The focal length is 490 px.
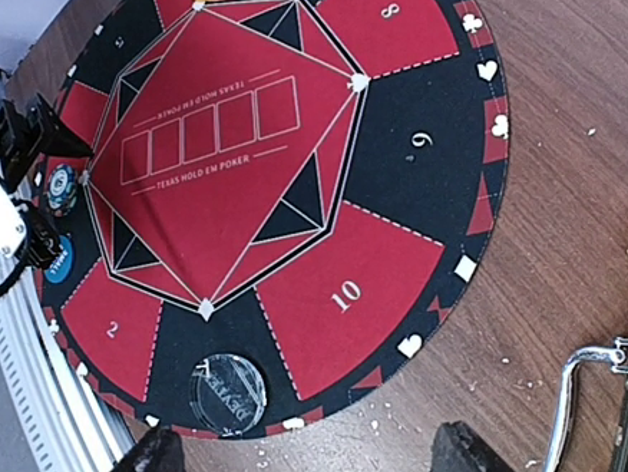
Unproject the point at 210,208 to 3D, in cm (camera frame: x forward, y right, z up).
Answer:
(37.5, -8.1, 2.1)

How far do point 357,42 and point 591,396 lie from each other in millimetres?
293

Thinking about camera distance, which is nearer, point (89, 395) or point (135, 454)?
point (135, 454)

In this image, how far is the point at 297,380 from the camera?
32.0 centimetres

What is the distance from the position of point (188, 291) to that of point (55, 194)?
0.625 feet

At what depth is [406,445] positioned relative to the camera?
28.5 centimetres

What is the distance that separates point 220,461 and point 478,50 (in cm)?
34.8

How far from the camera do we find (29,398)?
0.431 meters

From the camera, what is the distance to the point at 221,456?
0.335m

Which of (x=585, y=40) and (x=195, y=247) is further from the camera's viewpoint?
(x=195, y=247)

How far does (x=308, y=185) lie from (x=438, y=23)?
5.98 inches

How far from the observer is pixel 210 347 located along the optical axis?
1.158ft

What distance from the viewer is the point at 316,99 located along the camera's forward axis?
353mm

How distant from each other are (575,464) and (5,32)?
0.839m

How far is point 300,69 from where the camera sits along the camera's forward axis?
36.4 centimetres

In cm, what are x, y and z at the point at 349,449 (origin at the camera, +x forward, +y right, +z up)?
(29.9, 2.3, -14.0)

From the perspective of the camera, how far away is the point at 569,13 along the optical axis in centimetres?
28.5

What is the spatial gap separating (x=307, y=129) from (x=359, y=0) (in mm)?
115

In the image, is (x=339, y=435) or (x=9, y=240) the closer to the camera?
(x=339, y=435)

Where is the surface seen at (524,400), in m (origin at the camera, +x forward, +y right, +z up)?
(0.262, 0.124, -0.100)

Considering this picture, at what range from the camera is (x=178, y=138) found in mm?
403

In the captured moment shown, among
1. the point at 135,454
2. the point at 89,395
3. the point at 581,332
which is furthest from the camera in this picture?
the point at 89,395

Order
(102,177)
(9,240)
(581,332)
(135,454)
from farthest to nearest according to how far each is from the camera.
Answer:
(102,177) → (9,240) → (581,332) → (135,454)
